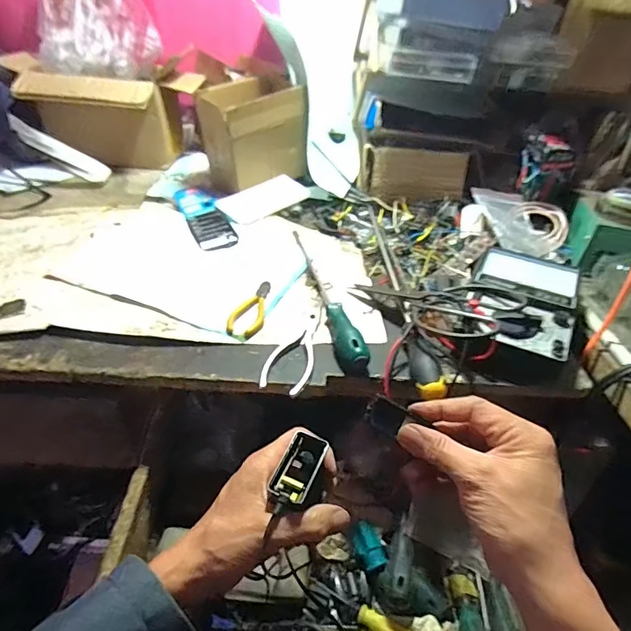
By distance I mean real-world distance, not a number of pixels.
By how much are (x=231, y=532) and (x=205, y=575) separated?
0.106 feet

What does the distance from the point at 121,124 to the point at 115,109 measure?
3.0 centimetres

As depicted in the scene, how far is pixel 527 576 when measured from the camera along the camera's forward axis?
0.26 m

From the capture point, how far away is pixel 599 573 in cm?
67.1

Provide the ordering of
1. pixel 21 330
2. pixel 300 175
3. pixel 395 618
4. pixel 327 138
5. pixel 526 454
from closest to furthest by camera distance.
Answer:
pixel 526 454 < pixel 395 618 < pixel 21 330 < pixel 300 175 < pixel 327 138

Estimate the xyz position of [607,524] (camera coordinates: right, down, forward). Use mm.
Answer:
(438, 313, 677)

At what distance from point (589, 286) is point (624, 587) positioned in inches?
17.47

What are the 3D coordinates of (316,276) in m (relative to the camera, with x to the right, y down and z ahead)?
(0.002, -0.051, 0.582)

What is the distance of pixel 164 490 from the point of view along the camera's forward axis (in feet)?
1.66

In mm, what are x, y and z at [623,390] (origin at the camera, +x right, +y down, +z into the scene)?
(314, 76, 461)

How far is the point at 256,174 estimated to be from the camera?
72.5 cm

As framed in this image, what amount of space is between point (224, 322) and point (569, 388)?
370mm

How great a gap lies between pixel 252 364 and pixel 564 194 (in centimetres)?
57.0

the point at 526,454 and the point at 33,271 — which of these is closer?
the point at 526,454

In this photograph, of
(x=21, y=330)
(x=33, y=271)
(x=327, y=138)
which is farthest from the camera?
(x=327, y=138)

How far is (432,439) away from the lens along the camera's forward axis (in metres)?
0.33

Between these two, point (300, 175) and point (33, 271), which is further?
point (300, 175)

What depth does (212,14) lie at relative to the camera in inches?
32.55

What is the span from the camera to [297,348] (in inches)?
18.62

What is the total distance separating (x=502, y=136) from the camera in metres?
0.71

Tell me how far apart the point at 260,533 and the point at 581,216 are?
57.8 cm

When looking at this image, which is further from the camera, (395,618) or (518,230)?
(518,230)

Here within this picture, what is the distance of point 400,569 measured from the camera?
0.44 m
